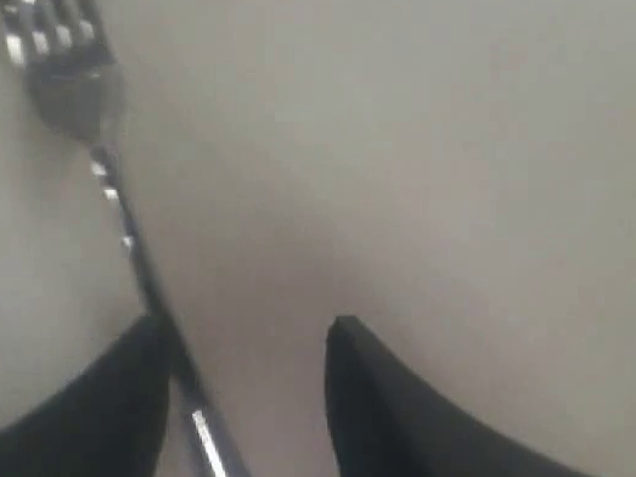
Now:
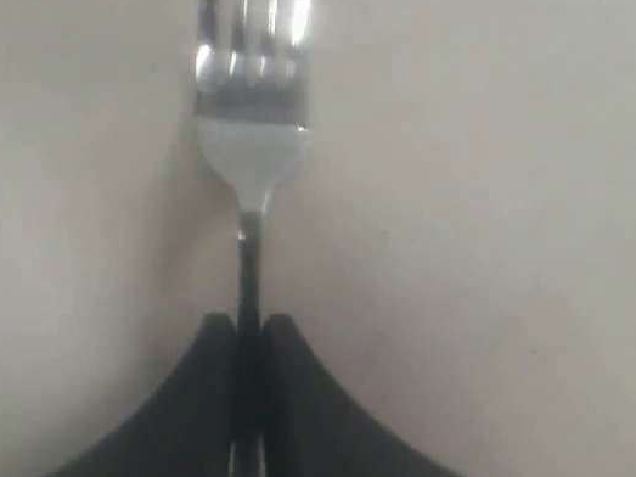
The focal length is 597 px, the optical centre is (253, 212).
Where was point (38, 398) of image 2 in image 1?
[38, 293]
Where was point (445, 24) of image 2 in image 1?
out of view
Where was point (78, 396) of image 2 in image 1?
[68, 287]
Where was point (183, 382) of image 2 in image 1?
on the gripper
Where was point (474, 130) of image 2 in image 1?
[323, 51]
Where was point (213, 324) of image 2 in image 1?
on the gripper
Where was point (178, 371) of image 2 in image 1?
on the gripper
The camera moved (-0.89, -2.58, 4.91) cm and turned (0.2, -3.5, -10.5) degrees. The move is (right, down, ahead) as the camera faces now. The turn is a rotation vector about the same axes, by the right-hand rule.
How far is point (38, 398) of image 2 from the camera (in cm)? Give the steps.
Same point in image 1: (38, 293)
Lens distortion: small
Without the rotation = (38, 293) rotated by (-0.2, 3.5, 10.5) degrees = (67, 257)
Disparity in y = 257 - 398 = -141 px
Pixels from centre = 257 - 212 = 45 px
Depth = (focal length * move down - pixels from centre * move ahead) / disparity = (597 * (-2.58) - 45 * 4.91) / (-141) = (-1540.26 - 220.95) / (-141) = -1761.21 / (-141) = 12.5 cm
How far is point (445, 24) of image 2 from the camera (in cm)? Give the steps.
Same point in image 1: out of view, so can't triangulate
Estimated depth: about 14.5 cm
